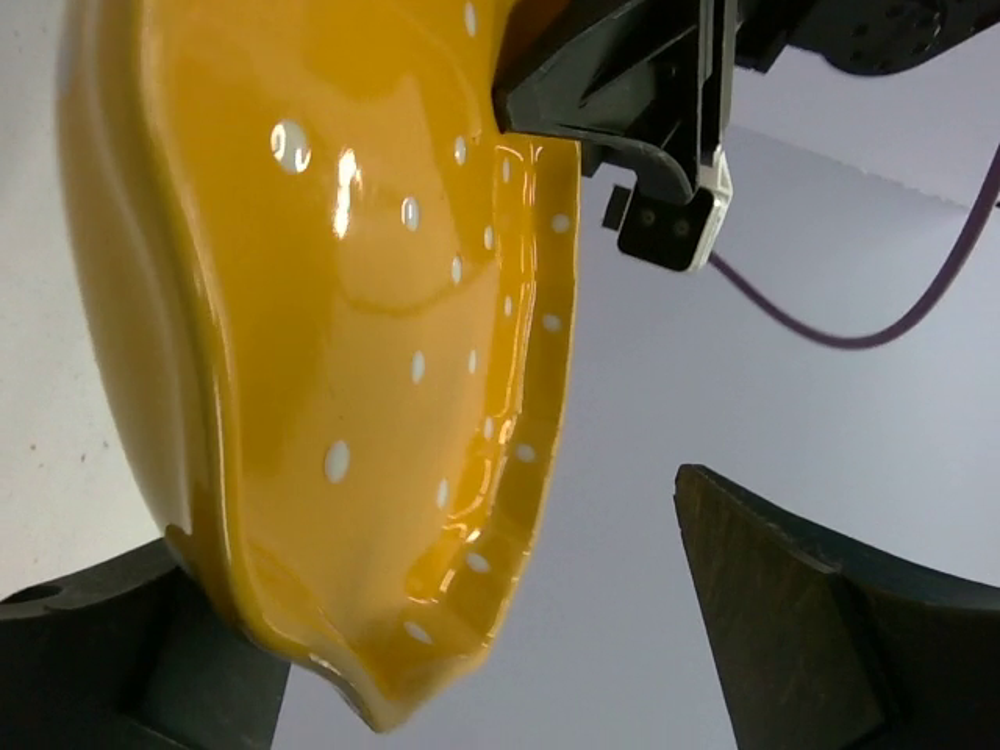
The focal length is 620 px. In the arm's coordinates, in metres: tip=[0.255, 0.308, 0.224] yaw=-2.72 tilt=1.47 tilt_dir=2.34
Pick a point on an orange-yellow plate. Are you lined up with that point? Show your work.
Orange-yellow plate: pixel (328, 266)
Spot straight below the gripper: (411, 455)
Offset right in the picture ≈ 0.046 m (as if seen from straight overhead; perspective puts the point's pixel left of the landing spot)
Offset up in the picture ≈ 0.015 m
Picture right, in the arm's axes = (cos(yaw), sin(yaw)) = (cos(-2.72), sin(-2.72)) = (-0.912, -0.409)
Picture up, in the arm's axes = (-sin(yaw), cos(yaw)) = (0.409, -0.912)
Move = offset right × picture right + offset up × picture up = 0.046 × (-0.912, -0.409) + 0.015 × (0.409, -0.912) = (-0.036, -0.032) m
New position = tip + move = (0.255, 0.308) + (-0.036, -0.032) = (0.219, 0.276) m
Length of the move = √((-0.036)² + (-0.032)²) = 0.048 m
Lined up (within 0.02 m)? 0.048 ≥ 0.02, so no
